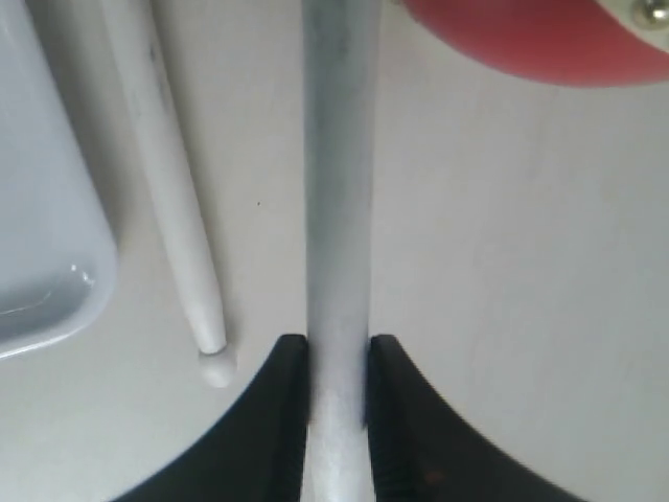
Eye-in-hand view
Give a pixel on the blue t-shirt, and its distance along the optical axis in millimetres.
Blue t-shirt not visible.

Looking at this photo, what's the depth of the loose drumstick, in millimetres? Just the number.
177

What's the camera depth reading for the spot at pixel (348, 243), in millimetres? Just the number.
110

